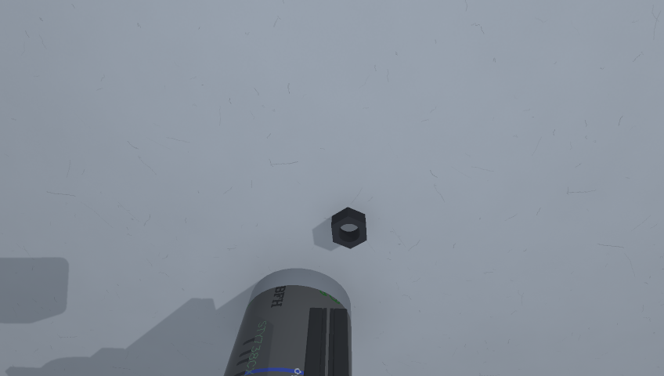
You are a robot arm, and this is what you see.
Work out how much the end effector should move sideways and vertically to point at the spot at (640, 39). Report lengths in mm. No need to be exact. Spell it out.
Right by one hundred thirty-four millimetres; up by ninety-two millimetres
Compute the left/right, up/down and forward/back components of the move to the spot at (415, 115), in the hand frame. Report lengths in mm. No need to be exact. Spell it out.
Right by forty-one millimetres; up by fifty-seven millimetres; forward by seventy-six millimetres
left or right for the nut
Right
How far ahead of your fingertips is the nut, counting only the way the gripper faces? Report lengths in mm. No need to be exact. Spell it out.
Sixty-nine millimetres
